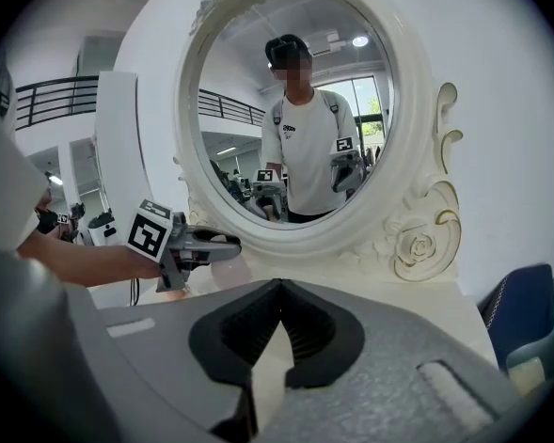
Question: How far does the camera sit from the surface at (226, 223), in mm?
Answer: 337

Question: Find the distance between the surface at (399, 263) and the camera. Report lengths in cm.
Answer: 19.0

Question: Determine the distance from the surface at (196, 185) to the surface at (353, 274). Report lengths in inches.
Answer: 16.7

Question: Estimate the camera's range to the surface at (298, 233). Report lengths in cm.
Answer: 27.7

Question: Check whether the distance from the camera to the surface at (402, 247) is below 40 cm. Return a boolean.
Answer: True

